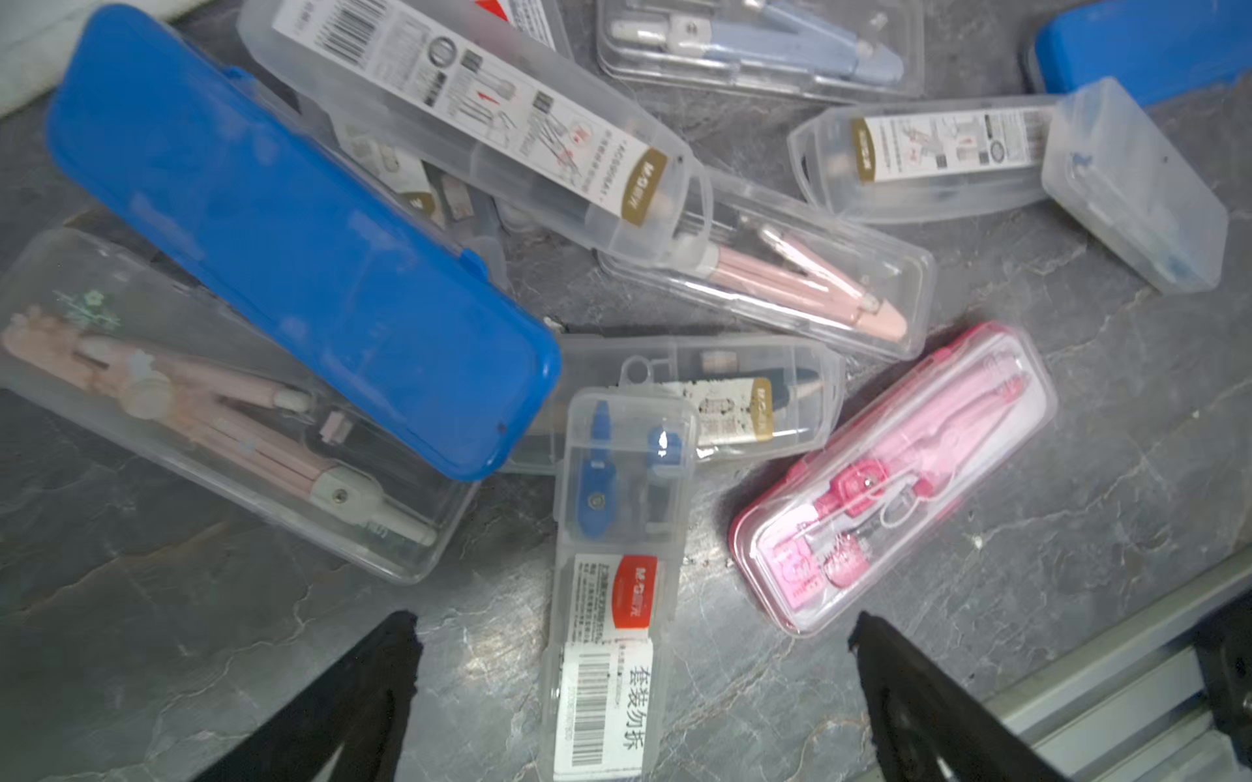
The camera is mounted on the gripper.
- what depth is the pink case at
Report lengths in centimeters. A rough figure will do. Number only.
= 17
- Please work out how wide the pink case is. Report lengths in centimeters. A rough figure will do. Number only.
= 5
- how long is the thing, the pink case
Report lengths in centimeters. A rough figure will do. Number only.
= 16
- How much distance separates the camera from the grey marbled tabletop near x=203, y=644 in centimeters? A rough figure will do. Number only.
= 14
